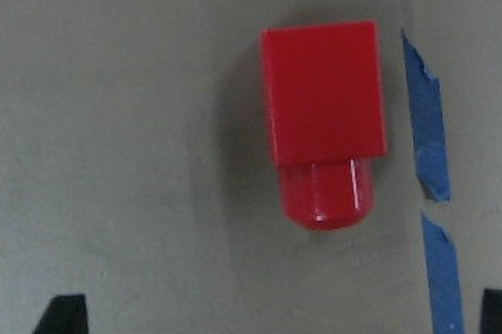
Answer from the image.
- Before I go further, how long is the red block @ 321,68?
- Around 57 mm long.
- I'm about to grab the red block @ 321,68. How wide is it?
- Around 31 mm, I'd say.
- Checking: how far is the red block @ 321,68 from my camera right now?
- The red block @ 321,68 sits about 174 mm away.
